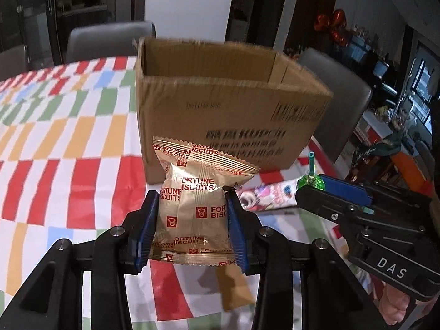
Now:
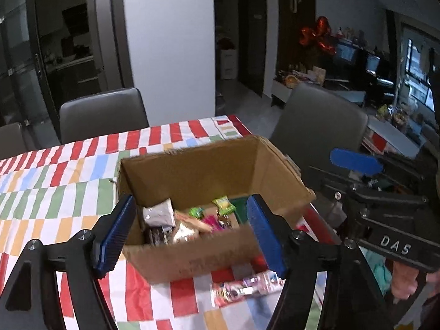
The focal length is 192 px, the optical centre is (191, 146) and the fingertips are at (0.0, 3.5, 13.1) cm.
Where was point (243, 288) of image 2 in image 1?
[255, 196]
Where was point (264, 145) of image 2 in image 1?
[282, 60]
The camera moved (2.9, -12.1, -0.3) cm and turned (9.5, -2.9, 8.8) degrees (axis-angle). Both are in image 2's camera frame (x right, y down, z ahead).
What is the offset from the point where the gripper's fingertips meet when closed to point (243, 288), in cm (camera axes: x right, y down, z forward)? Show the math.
Match in image 1: (255, 196)
Lens distortion: too large to triangulate
Estimated depth ≈ 21.9 cm
Right of the camera ≈ 7.6 cm
Down from the camera ≈ 20.7 cm
From the fingertips = (right, down, depth) - fingertips = (7.6, 20.7, 21.9) - (0.0, 3.5, 13.1) = (7.6, 17.2, 8.8) cm
Would the fingertips close on that exact spot? no
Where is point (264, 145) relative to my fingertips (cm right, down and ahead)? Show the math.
Match in image 1: (282, 60)
Lens distortion: too large to triangulate
Estimated depth ≈ 29.2 cm
Right of the camera ≈ 11.8 cm
Down from the camera ≈ -0.3 cm
From the fingertips = (right, down, depth) - fingertips = (11.8, -0.3, 29.2) - (0.0, 3.5, 13.1) = (11.8, -3.8, 16.1) cm
Would the fingertips close on that exact spot? no
